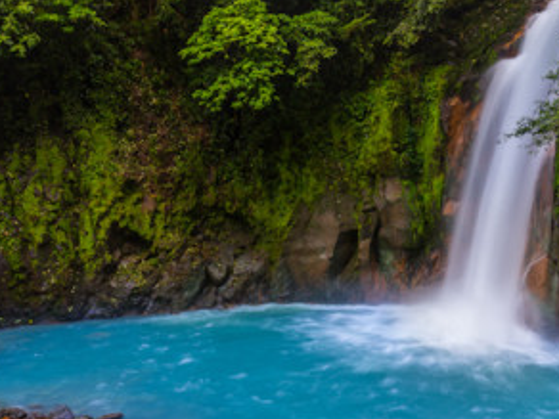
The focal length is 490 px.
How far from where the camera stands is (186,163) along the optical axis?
14500 millimetres

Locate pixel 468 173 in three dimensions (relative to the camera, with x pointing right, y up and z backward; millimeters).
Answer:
(4491, 814, -11349)

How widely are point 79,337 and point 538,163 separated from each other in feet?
35.5

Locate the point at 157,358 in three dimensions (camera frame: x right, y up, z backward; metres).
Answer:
(-2.40, -3.04, -9.82)

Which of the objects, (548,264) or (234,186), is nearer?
(548,264)

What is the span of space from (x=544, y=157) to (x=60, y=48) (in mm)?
12737

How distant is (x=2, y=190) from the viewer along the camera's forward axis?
46.2 feet

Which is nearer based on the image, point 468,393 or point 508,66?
point 468,393

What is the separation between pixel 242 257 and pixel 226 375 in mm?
5527

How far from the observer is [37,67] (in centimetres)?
1462

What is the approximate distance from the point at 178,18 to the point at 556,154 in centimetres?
1067

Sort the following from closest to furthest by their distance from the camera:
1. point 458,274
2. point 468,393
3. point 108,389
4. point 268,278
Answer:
point 468,393 → point 108,389 → point 458,274 → point 268,278

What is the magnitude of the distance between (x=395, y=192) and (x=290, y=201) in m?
3.03

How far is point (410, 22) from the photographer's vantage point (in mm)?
11381

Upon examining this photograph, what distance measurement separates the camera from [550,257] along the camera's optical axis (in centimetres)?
881

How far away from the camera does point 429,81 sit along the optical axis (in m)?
12.7

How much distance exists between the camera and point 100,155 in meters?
14.4

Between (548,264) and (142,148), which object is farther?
(142,148)

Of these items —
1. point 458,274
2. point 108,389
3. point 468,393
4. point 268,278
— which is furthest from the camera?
point 268,278

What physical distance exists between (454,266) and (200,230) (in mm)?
7089

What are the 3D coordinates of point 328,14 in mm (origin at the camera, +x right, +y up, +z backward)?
(1352, 4939, -13283)

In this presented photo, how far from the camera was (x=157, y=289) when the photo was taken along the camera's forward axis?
533 inches

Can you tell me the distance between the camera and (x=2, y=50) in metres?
13.7
